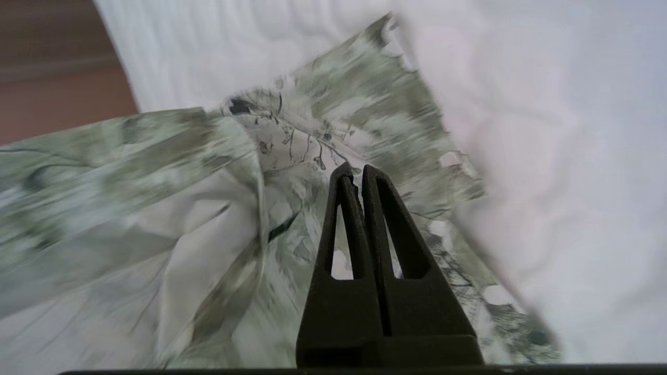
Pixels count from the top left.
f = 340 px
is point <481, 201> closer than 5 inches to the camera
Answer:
No
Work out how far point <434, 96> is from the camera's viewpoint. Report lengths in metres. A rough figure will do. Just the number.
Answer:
0.26
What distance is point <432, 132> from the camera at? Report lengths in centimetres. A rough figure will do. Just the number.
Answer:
26
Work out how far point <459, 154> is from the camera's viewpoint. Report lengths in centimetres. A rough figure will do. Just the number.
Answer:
26
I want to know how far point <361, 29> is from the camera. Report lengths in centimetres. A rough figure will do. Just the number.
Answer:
29
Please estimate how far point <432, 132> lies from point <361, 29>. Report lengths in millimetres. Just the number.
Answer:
111
